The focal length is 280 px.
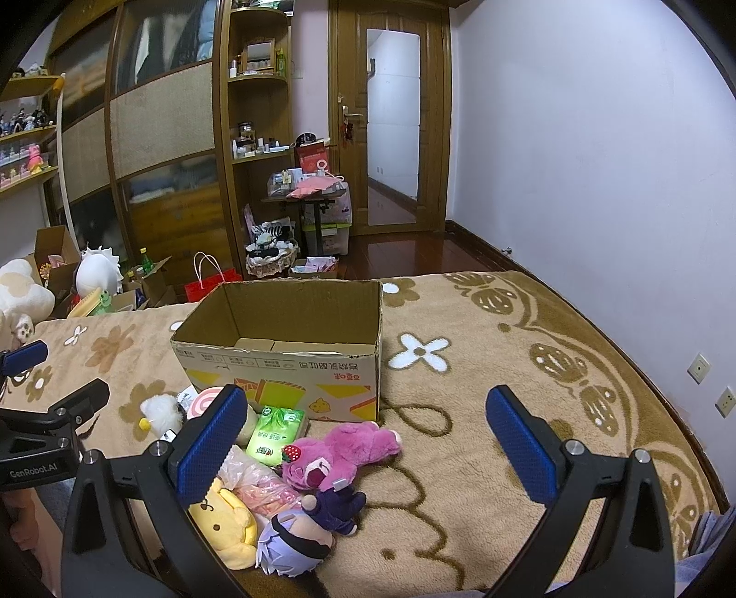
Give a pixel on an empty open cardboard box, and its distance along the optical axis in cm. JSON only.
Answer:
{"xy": [285, 353], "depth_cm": 25.5}

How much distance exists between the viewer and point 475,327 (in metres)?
0.441

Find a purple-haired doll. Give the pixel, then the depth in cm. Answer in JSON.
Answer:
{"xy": [304, 530], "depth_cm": 16.4}

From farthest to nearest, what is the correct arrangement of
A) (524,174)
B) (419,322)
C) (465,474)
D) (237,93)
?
(524,174) > (237,93) > (419,322) > (465,474)

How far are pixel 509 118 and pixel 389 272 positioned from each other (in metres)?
1.224

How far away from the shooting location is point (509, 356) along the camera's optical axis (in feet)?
1.242

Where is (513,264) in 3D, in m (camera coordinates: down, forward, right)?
(-0.252, 1.552, 0.884)

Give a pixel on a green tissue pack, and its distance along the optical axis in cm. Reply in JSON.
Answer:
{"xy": [273, 431], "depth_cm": 27.1}

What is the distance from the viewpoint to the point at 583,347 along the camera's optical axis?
1.314 ft

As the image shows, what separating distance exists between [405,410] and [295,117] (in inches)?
74.25

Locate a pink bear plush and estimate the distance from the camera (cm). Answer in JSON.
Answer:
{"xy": [344, 451], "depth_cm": 23.3}

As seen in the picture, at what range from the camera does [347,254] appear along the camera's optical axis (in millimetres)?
1836

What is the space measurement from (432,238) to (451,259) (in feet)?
1.239

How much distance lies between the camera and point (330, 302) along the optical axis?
0.387 metres

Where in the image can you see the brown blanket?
(483,390)

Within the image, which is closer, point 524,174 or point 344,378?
point 344,378

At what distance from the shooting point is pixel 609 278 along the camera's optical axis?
89.6 centimetres

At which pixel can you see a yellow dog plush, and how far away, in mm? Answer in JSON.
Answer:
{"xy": [225, 525], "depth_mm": 167}

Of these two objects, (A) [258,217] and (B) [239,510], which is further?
(A) [258,217]

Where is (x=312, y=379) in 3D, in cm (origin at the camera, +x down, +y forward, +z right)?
(7.3, 27.2, -5.5)

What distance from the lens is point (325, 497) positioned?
184mm

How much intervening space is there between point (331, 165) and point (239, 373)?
183.1cm

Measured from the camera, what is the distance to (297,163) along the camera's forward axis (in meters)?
1.598
